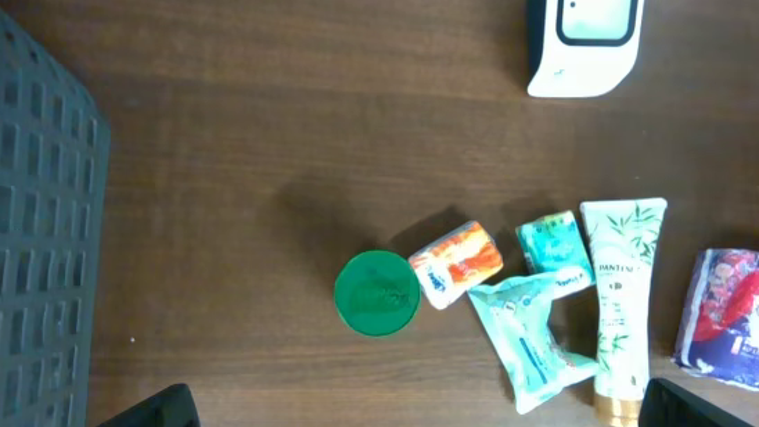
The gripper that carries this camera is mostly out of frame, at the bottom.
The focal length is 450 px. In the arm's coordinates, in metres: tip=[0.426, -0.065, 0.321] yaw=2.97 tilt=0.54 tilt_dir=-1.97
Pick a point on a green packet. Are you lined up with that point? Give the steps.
Green packet: pixel (546, 369)
Where the gripper would land: (376, 313)
Error right in the image ≈ 0.153 m
Error up in the image ≈ -0.052 m
Image right, in the arm's axes = (cos(yaw), sin(yaw)) = (cos(2.97), sin(2.97)) = (-0.985, 0.171)
Image up, in the arm's axes = (-sin(yaw), cos(yaw)) = (-0.171, -0.985)
Move = error right × image right + error up × image up = 0.153 × (-0.985, 0.171) + (-0.052) × (-0.171, -0.985) = (-0.142, 0.077) m
Target = tip + move = (0.426, -0.065) + (-0.142, 0.077) = (0.284, 0.012) m
Length of the move = √((-0.142)² + 0.077²) = 0.162 m
Lined up (within 0.02 m)? 0.162 ≥ 0.02, so no
